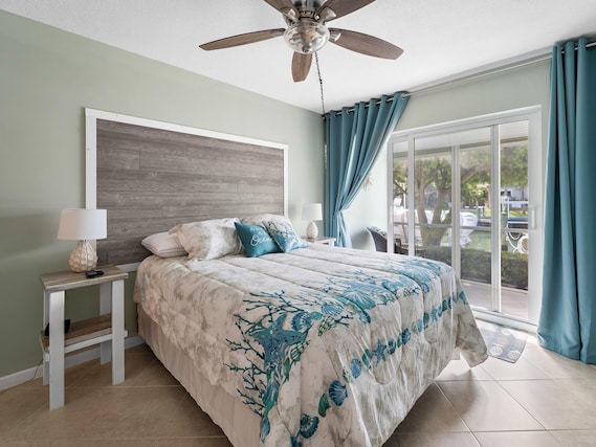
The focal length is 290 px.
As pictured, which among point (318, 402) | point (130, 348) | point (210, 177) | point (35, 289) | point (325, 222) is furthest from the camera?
point (325, 222)

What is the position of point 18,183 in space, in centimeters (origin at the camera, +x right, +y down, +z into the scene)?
(-192, -27, 210)

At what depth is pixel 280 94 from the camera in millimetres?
3453

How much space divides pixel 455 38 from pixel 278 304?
2408 mm

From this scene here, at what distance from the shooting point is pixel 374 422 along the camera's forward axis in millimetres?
1208

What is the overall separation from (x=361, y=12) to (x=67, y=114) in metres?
2.27

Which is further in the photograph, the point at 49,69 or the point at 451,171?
the point at 451,171

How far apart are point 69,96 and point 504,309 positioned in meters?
4.31

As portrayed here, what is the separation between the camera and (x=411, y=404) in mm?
1517

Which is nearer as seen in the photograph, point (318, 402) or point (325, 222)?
point (318, 402)

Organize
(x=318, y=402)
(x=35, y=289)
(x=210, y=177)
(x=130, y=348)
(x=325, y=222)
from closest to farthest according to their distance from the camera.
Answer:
(x=318, y=402) < (x=35, y=289) < (x=130, y=348) < (x=210, y=177) < (x=325, y=222)

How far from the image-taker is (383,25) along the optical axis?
6.86 feet

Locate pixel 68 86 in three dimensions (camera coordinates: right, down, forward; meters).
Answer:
(-1.72, -1.03, 2.28)

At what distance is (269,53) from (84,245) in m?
2.07

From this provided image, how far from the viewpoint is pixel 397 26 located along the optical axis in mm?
2099

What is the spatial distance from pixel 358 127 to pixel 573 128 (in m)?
2.11

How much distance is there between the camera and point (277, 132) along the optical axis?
3.65m

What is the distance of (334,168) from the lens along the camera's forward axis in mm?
4098

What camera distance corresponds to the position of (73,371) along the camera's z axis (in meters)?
2.26

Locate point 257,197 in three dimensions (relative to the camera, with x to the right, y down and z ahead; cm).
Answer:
(-47, -31, 346)

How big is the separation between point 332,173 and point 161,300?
280 cm

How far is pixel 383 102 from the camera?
347 cm

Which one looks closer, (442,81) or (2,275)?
(2,275)
